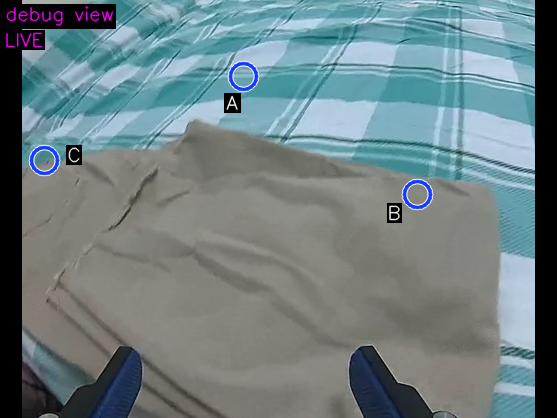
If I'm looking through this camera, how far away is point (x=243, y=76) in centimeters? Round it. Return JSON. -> {"value_cm": 49}
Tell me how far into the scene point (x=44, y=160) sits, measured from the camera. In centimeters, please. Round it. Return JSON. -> {"value_cm": 49}
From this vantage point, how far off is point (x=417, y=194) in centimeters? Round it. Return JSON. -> {"value_cm": 24}
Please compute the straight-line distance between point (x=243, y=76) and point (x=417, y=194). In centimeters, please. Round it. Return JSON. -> {"value_cm": 35}
